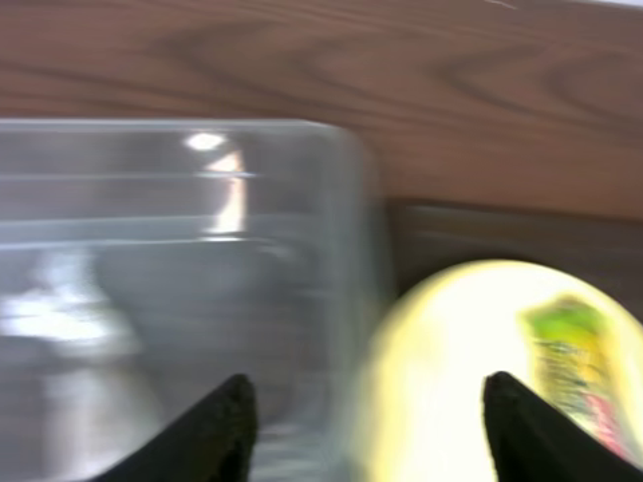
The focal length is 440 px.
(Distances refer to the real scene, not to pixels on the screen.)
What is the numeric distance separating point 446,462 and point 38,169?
0.926ft

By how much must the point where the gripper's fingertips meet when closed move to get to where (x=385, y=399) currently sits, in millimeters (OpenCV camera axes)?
(25, 49, 130)

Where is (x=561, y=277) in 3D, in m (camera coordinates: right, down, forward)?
(0.144, 0.022, 0.246)

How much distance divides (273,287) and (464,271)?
0.11 meters

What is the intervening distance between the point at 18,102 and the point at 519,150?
1.084 ft

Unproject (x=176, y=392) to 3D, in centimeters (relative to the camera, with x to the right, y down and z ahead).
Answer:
(-7.2, 7.6, 22.6)

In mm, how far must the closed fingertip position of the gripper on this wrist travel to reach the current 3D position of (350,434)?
145

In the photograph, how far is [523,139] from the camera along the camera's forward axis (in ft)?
1.01

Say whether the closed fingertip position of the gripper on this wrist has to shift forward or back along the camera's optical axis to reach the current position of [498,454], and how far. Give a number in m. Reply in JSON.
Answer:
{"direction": "back", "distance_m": 0.019}

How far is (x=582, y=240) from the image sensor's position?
0.921ft

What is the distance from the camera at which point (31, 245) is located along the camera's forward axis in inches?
9.77

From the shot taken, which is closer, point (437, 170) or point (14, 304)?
point (14, 304)

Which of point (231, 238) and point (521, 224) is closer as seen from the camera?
point (231, 238)

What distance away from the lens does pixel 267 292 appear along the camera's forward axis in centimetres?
25.0

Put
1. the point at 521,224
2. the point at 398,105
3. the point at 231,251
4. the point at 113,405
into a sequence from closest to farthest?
the point at 113,405, the point at 231,251, the point at 521,224, the point at 398,105

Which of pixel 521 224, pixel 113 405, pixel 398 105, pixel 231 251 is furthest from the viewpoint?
pixel 398 105

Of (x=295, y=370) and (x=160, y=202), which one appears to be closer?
(x=295, y=370)

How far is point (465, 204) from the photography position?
28.1cm

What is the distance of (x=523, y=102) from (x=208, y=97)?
9.15 inches

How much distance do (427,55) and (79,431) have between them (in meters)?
0.33

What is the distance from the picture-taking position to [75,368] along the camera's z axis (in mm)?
228

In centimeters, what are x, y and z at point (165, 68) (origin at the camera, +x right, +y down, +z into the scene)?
(-10.4, -11.6, 30.3)

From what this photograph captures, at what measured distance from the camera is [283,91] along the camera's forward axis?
0.999ft

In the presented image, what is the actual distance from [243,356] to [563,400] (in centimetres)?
17.3

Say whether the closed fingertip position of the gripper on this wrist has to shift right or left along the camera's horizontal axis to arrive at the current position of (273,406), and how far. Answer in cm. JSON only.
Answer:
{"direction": "left", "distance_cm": 3.3}

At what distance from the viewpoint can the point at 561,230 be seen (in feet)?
0.92

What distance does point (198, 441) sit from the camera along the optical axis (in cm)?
7.4
